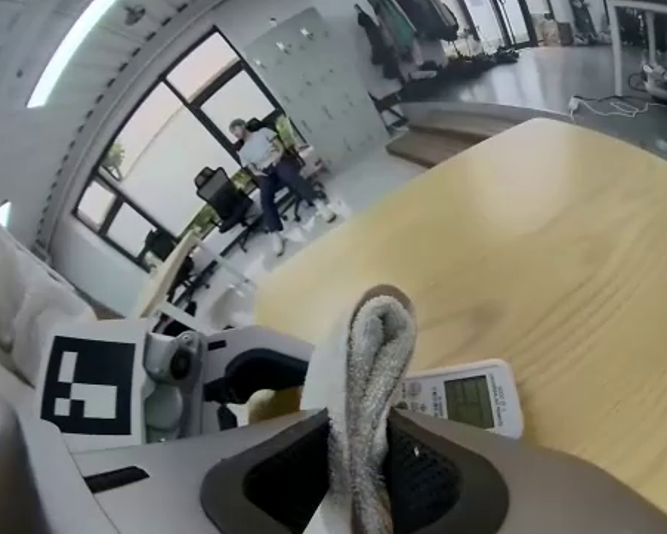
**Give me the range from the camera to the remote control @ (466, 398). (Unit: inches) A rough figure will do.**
4

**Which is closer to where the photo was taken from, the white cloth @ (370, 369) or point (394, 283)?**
white cloth @ (370, 369)

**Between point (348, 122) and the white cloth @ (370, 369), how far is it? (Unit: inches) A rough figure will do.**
120

